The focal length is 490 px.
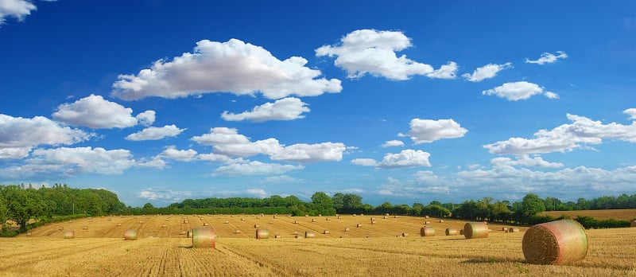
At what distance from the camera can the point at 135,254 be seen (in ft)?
93.2

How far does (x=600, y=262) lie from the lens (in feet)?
57.4

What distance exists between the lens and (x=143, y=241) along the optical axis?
45.7 meters

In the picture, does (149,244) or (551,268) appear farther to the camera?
(149,244)

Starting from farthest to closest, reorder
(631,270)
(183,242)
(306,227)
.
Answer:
(306,227) → (183,242) → (631,270)

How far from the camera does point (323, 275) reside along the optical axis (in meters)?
16.8

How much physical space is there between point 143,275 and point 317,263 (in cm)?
695

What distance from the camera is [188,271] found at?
1930 centimetres

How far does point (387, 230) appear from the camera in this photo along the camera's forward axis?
71812 mm

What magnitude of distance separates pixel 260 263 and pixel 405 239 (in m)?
22.1

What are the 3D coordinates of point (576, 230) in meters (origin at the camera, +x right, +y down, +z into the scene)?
(9.68, 3.44, 18.44)

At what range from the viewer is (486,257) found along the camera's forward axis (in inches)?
822

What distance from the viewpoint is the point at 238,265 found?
21.0 m

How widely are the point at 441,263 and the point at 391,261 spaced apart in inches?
89.2

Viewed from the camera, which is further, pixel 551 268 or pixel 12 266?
pixel 12 266

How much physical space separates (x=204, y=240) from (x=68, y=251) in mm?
8442

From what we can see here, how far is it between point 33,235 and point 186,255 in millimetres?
62340

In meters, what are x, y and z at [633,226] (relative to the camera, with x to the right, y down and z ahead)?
(33.58, 9.36, 52.50)

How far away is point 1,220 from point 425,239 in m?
71.3

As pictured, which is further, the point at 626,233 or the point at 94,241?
the point at 94,241

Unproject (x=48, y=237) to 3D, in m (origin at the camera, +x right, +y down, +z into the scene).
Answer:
(-33.88, 12.46, 62.03)

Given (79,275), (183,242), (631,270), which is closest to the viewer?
(631,270)

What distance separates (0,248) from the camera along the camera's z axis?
116 feet
